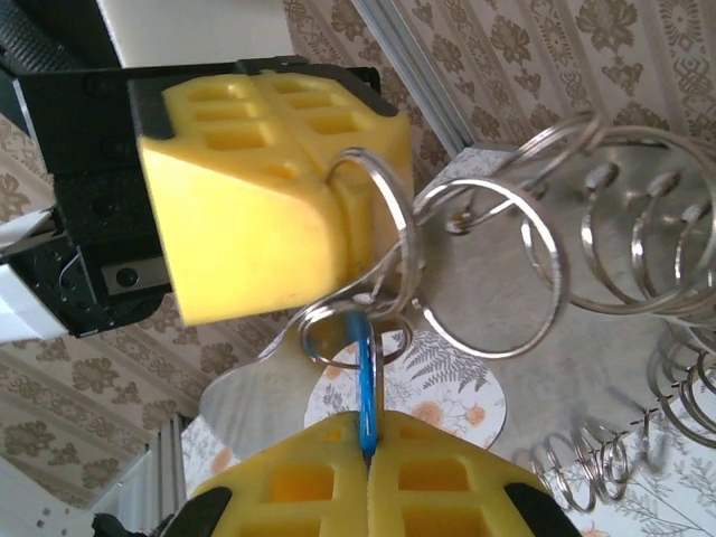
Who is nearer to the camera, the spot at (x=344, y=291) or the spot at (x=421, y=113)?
The spot at (x=344, y=291).

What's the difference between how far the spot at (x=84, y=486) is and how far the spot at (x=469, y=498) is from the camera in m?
About 0.699 m.

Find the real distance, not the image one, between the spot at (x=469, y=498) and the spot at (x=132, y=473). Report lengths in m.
About 0.853 m.

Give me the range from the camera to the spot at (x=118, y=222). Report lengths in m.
About 0.120 m.

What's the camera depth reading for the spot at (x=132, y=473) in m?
About 0.739 m.

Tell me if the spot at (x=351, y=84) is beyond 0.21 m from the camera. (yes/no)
No.

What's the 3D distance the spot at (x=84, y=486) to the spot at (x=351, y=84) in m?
About 0.921 m.

